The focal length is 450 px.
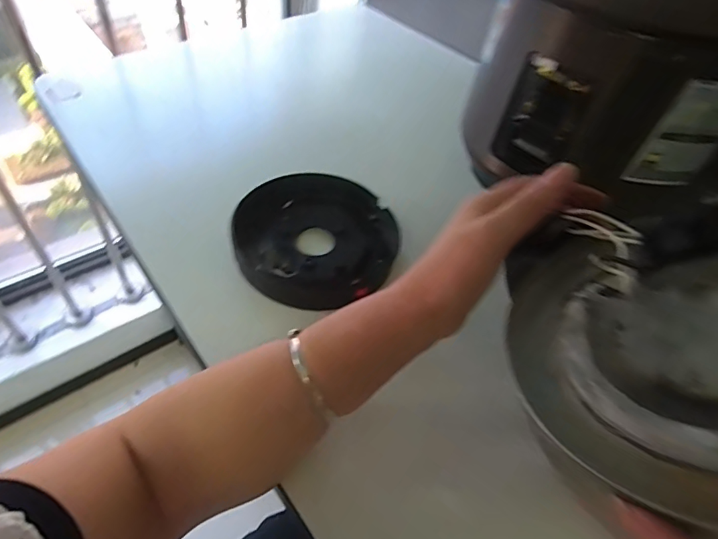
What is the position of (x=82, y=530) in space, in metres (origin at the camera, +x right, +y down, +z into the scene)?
(-0.145, 0.137, 0.224)

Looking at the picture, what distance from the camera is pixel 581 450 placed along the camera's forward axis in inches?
8.12

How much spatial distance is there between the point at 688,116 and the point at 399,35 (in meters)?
0.690

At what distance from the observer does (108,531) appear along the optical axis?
23.1 centimetres

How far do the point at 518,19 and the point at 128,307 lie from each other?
986 mm

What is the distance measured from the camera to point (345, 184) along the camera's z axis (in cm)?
47.6

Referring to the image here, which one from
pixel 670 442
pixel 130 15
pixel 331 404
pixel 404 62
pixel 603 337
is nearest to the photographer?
pixel 670 442

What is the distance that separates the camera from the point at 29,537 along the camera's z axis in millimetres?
184

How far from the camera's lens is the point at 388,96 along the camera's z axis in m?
1.012

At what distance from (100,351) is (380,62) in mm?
886

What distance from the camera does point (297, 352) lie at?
0.278 metres

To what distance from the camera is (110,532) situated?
231 mm

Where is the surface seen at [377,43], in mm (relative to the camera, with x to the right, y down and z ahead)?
(34, -465, 939)

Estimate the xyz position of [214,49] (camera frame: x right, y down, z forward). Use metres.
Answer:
(-0.276, -0.417, 0.838)

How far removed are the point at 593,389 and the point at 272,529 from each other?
1.511ft

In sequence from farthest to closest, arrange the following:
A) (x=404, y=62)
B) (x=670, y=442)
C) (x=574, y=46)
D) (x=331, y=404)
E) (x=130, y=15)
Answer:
(x=404, y=62)
(x=130, y=15)
(x=574, y=46)
(x=331, y=404)
(x=670, y=442)

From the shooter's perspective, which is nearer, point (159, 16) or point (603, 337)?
point (603, 337)

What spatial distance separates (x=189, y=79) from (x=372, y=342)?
77.1cm

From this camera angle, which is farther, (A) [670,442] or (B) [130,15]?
(B) [130,15]

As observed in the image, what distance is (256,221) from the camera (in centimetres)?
42.4

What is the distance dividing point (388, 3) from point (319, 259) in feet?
2.300

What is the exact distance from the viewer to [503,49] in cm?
45.9

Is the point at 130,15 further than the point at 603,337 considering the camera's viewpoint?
Yes
